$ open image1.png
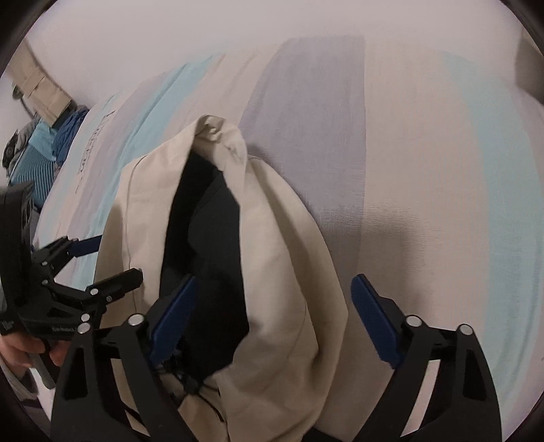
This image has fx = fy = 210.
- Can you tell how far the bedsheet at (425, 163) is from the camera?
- 6.2 in
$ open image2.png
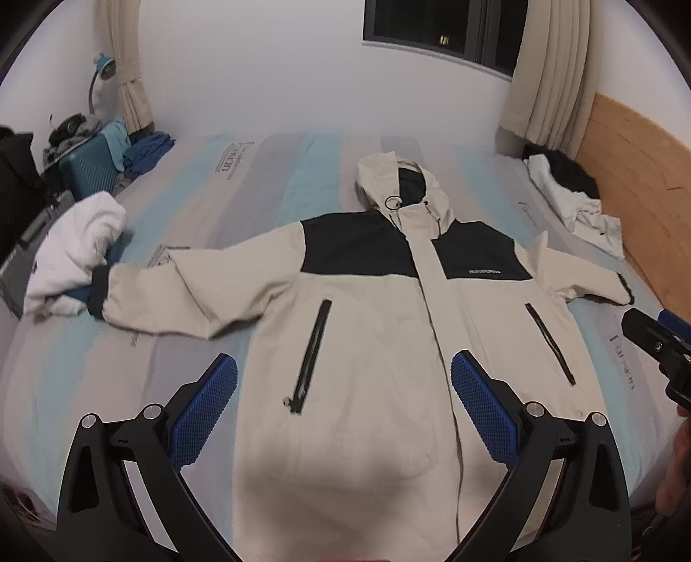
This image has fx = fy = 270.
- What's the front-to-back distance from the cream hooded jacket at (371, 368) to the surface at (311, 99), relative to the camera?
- 20.5 in
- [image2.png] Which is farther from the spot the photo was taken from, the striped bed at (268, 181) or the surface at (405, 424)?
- The striped bed at (268, 181)
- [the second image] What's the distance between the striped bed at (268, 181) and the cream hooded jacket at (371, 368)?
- 23.2 in
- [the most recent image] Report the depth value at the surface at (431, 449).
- 9.7 in
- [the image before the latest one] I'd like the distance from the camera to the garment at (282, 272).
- 4.1 in
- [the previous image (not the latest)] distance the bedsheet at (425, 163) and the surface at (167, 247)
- 9.3 in
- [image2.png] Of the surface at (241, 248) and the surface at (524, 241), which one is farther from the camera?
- The surface at (524, 241)
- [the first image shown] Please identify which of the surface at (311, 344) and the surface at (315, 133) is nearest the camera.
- The surface at (311, 344)
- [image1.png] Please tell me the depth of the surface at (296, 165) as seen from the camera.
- 7.6 in
